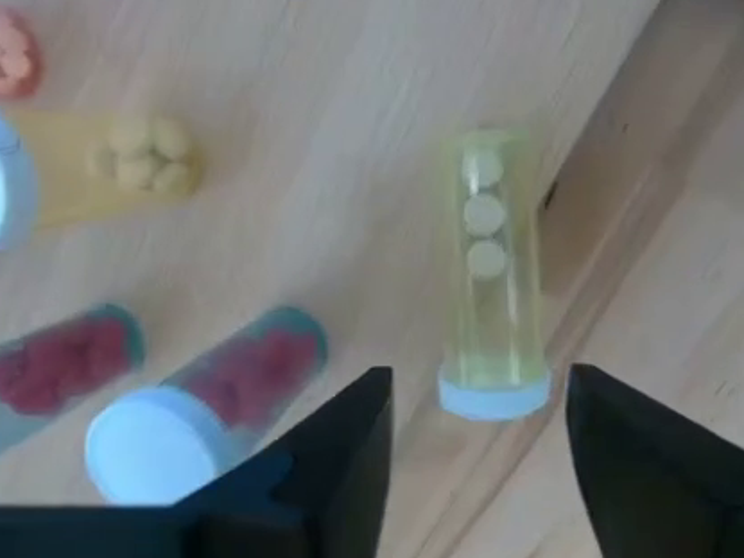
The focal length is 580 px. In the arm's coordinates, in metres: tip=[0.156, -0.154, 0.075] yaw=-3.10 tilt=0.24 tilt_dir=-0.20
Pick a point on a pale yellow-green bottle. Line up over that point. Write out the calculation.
Pale yellow-green bottle: pixel (492, 271)
Spot straight below the gripper: (503, 323)
Error right in the picture ≈ -0.003 m
Error up in the picture ≈ 0.012 m
Picture right, in the arm's axes = (cos(yaw), sin(yaw)) = (cos(-3.10), sin(-3.10)) = (-0.999, -0.042)
Picture up, in the arm's axes = (-sin(yaw), cos(yaw)) = (0.042, -0.999)
Move = error right × picture right + error up × picture up = -0.003 × (-0.999, -0.042) + 0.012 × (0.042, -0.999) = (0.004, -0.012) m
New position = tip + move = (0.156, -0.154) + (0.004, -0.012) = (0.160, -0.166) m
Length of the move = √(0.004² + (-0.012)²) = 0.013 m
Lined up before the move (within 0.02 m)? 0.013 < 0.02, so yes
